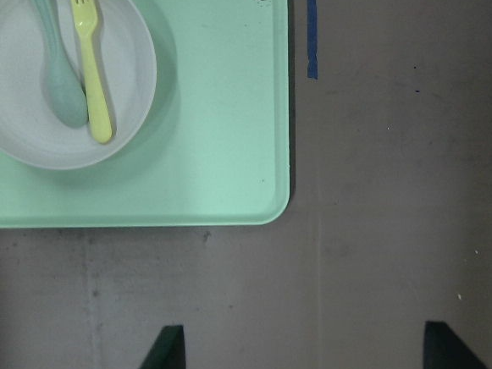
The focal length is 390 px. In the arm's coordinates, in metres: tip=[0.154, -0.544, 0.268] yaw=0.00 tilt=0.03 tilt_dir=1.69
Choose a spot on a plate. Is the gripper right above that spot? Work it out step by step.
Plate: at (35, 138)
Going straight down, the gripper lands at: (285, 229)
Error right in the image ≈ -0.263 m
Error up in the image ≈ 0.102 m
Image right, in the arm's axes = (cos(yaw), sin(yaw)) = (cos(0.00), sin(0.00)) = (1.000, 0.000)
Image up, in the arm's axes = (-sin(yaw), cos(yaw)) = (0.000, 1.000)
Move = error right * image right + error up * image up = -0.263 * (1.000, 0.000) + 0.102 * (0.000, 1.000) = (-0.263, 0.102) m
Goal = tip + move = (0.154, -0.544) + (-0.263, 0.102) = (-0.109, -0.442) m
Distance to move = sqrt((-0.263)^2 + 0.102^2) = 0.282 m
Lined up (within 0.02 m)? 0.282 >= 0.02, so no
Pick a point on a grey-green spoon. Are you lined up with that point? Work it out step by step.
Grey-green spoon: at (66, 97)
Going straight down, the gripper lands at: (285, 229)
Error right in the image ≈ -0.225 m
Error up in the image ≈ 0.143 m
Image right, in the arm's axes = (cos(yaw), sin(yaw)) = (cos(0.00), sin(0.00)) = (1.000, 0.000)
Image up, in the arm's axes = (-sin(yaw), cos(yaw)) = (0.000, 1.000)
Move = error right * image right + error up * image up = -0.225 * (1.000, 0.000) + 0.143 * (0.000, 1.000) = (-0.225, 0.143) m
Goal = tip + move = (0.154, -0.544) + (-0.225, 0.143) = (-0.071, -0.401) m
Distance to move = sqrt((-0.225)^2 + 0.143^2) = 0.267 m
Lined up (within 0.02 m)? 0.267 >= 0.02, so no
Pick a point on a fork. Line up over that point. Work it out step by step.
Fork: at (83, 5)
Going straight down, the gripper lands at: (285, 229)
Error right in the image ≈ -0.197 m
Error up in the image ≈ 0.231 m
Image right, in the arm's axes = (cos(yaw), sin(yaw)) = (cos(0.00), sin(0.00)) = (1.000, 0.000)
Image up, in the arm's axes = (-sin(yaw), cos(yaw)) = (0.000, 1.000)
Move = error right * image right + error up * image up = -0.197 * (1.000, 0.000) + 0.231 * (0.000, 1.000) = (-0.197, 0.231) m
Goal = tip + move = (0.154, -0.544) + (-0.197, 0.231) = (-0.043, -0.313) m
Distance to move = sqrt((-0.197)^2 + 0.231^2) = 0.304 m
Already lined up (within 0.02 m)? 0.304 >= 0.02, so no
